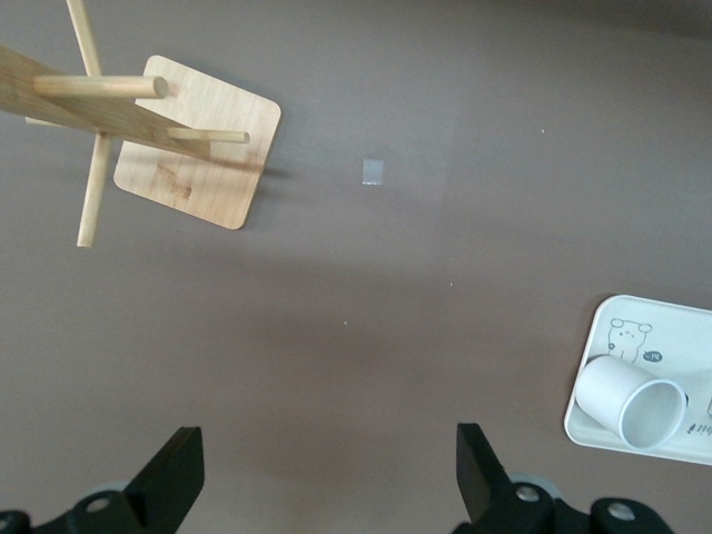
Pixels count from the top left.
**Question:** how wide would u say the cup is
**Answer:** Around 3.4 in, I'd say.

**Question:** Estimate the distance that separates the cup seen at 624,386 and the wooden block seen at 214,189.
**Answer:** It comes to 21.4 in.

